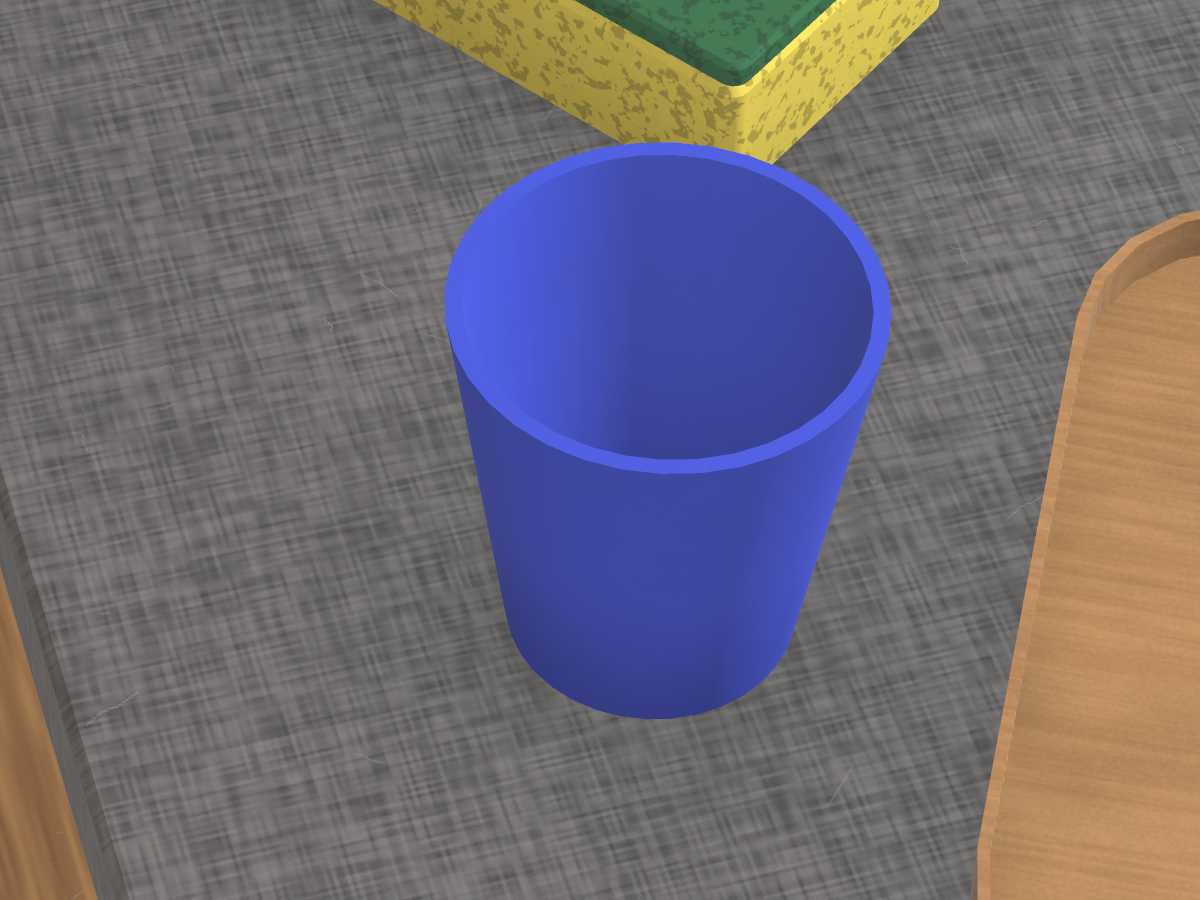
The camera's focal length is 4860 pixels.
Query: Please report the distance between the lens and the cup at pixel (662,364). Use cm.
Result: 85.9 centimeters
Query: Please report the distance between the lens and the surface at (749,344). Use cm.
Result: 85.0 centimeters
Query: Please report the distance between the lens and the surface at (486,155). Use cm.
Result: 93.7 centimeters
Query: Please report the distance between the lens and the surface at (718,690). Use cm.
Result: 84.6 centimeters
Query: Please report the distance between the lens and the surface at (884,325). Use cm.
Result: 80.4 centimeters
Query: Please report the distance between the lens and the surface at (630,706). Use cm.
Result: 84.7 centimeters
